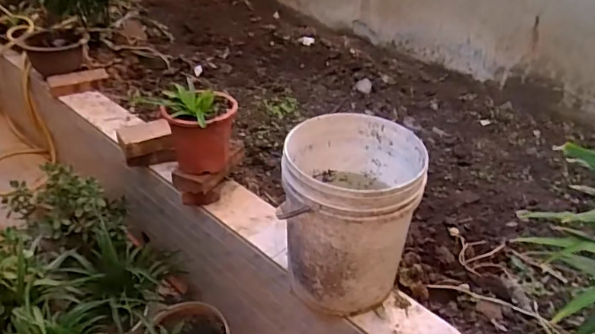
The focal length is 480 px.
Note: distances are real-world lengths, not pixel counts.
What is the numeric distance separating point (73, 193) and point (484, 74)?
1.781 metres

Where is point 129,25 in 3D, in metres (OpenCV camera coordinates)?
(-0.821, -0.691, 2.365)

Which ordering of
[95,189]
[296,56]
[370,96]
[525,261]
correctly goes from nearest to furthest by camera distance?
[525,261] → [95,189] → [370,96] → [296,56]

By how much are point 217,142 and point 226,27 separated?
5.303 ft

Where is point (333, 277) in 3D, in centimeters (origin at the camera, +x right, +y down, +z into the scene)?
(7.8, 23.6, 103.9)

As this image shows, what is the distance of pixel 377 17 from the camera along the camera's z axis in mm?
2517

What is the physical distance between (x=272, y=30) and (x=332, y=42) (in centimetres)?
37.9

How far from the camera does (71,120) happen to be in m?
2.028

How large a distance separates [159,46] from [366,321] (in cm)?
174.6

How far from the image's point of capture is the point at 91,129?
1.857m

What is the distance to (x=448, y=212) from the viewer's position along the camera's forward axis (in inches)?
55.66

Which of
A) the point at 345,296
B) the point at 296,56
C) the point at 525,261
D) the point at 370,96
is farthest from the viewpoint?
the point at 296,56

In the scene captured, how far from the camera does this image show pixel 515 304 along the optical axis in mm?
1147

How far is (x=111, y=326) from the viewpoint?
1.370m

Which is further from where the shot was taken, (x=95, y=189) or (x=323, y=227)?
(x=95, y=189)

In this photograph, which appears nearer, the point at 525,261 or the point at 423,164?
the point at 423,164

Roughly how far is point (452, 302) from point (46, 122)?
1941mm

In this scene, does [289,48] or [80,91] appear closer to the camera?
[80,91]

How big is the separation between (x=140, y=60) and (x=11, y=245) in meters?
1.108

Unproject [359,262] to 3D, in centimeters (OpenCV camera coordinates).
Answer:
(12.8, 19.8, 100.1)

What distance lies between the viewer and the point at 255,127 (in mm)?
1828

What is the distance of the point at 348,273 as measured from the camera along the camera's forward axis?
1.023m

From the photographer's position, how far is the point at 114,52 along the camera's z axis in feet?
7.268
